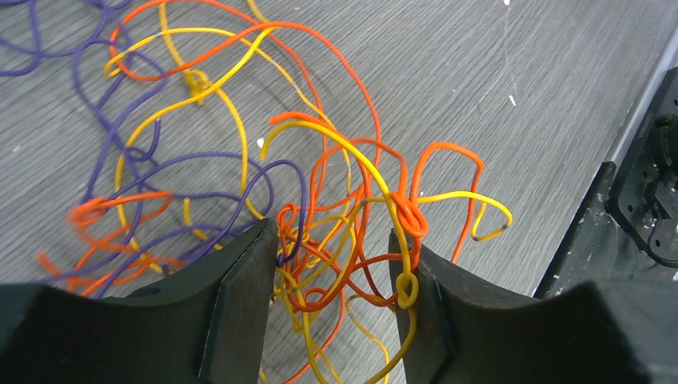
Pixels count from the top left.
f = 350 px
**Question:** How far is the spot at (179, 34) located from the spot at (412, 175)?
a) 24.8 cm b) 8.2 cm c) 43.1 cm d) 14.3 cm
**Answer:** d

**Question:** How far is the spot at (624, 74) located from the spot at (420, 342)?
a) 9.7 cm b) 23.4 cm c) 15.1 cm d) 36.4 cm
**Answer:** d

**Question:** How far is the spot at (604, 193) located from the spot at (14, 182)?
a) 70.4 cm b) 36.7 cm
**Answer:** b

